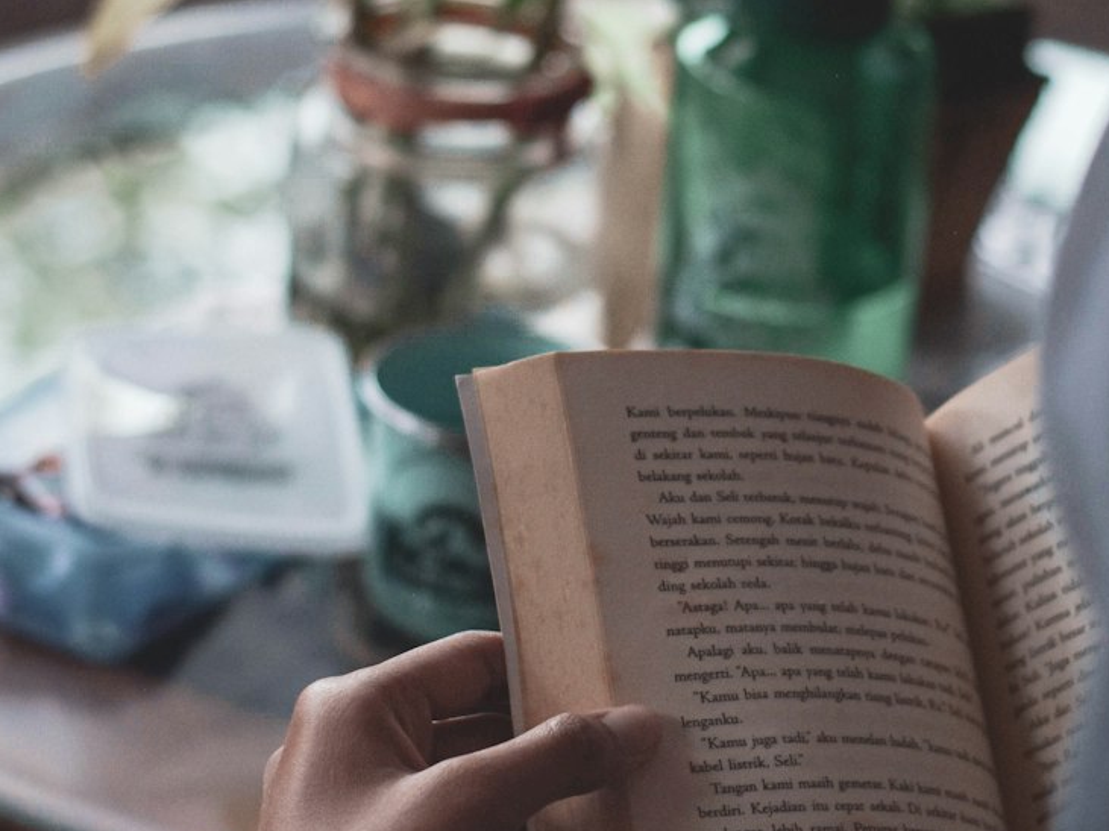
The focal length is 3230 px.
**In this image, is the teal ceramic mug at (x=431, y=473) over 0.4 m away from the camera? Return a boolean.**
True

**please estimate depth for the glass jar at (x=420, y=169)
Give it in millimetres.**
1194 mm.

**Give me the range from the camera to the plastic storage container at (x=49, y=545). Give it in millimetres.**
1109 mm.

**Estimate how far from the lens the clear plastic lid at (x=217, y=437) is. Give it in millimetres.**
1158 mm.

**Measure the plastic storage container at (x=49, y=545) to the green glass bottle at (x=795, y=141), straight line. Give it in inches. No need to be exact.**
13 in.

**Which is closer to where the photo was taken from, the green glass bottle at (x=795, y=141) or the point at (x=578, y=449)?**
The point at (x=578, y=449).

